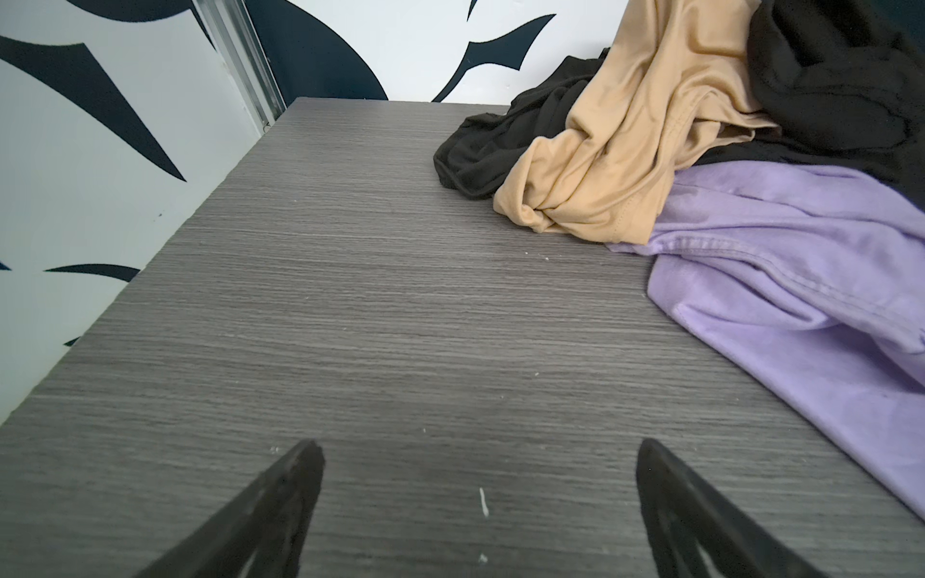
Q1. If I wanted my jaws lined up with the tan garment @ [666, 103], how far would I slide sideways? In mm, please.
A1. right 127 mm

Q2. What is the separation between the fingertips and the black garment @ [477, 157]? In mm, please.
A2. about 238 mm

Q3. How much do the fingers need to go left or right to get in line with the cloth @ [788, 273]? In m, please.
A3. right 0.171 m

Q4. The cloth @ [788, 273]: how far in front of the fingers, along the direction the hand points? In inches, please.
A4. about 3.6 in

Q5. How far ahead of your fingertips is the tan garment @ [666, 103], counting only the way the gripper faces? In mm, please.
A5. about 169 mm

